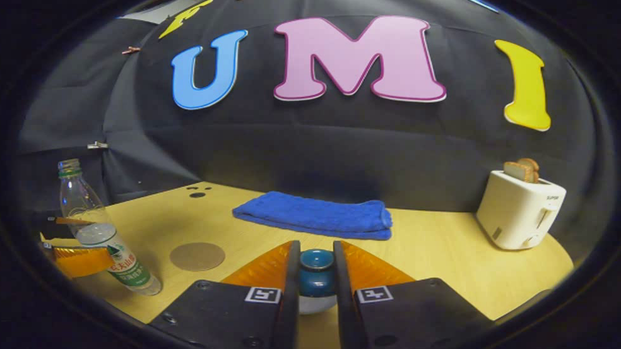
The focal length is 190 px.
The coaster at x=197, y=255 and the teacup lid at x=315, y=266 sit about 26 centimeters from each other.
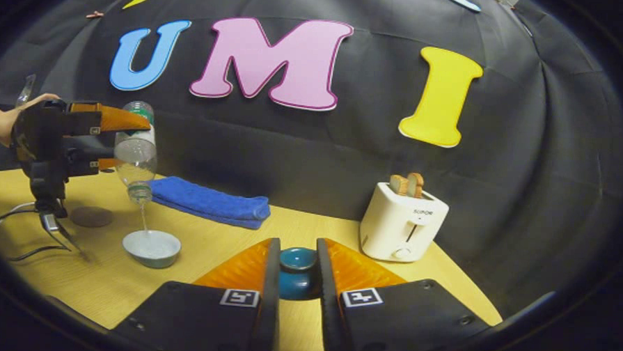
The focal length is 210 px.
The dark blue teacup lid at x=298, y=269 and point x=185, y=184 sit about 53 centimeters from each other.
